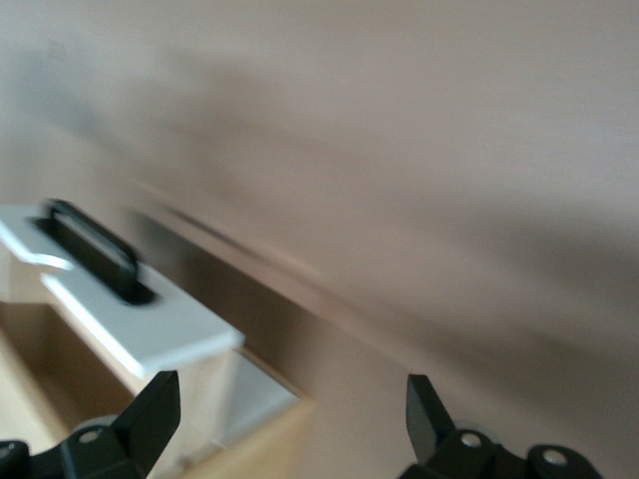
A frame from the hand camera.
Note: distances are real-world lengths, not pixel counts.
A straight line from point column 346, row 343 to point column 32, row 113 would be 812 mm long.
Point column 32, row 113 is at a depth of 773 mm.
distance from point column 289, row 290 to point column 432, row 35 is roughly 267 mm
